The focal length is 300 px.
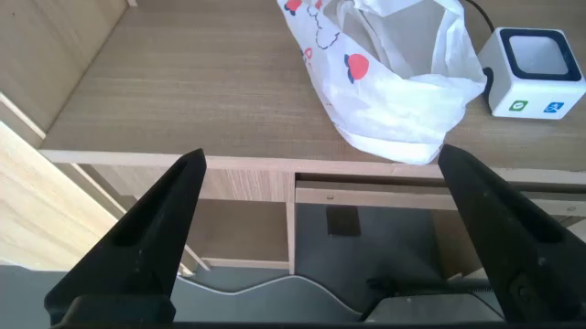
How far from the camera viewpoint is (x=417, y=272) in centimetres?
100.6

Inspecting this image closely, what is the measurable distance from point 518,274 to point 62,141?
1.564ft

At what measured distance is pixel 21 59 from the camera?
1.169ft

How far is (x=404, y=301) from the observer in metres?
0.873

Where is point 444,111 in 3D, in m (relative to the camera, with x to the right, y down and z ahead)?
(0.157, -0.064, 0.315)

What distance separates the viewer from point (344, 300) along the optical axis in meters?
0.961

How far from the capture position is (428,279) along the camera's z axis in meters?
0.995

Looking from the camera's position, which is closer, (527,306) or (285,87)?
(527,306)

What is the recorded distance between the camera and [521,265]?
0.082 metres

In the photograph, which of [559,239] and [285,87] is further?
[285,87]

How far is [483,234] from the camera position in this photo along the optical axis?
3.89 inches

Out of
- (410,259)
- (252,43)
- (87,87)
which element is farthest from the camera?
(410,259)

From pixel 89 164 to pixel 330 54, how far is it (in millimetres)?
389

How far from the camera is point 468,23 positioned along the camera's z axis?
0.547 meters

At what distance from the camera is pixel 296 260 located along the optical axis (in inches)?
40.33

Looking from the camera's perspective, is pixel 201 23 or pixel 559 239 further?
pixel 201 23

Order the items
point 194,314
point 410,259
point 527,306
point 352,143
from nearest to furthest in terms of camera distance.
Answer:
point 527,306 → point 352,143 → point 194,314 → point 410,259

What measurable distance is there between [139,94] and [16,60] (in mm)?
132

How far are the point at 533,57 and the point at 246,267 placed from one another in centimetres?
90.5

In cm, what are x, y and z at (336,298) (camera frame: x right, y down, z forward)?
(13.6, 40.4, 96.4)

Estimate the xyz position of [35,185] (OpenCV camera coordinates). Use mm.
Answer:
(-409, 20, 474)

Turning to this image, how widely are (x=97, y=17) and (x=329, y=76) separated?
1.326ft
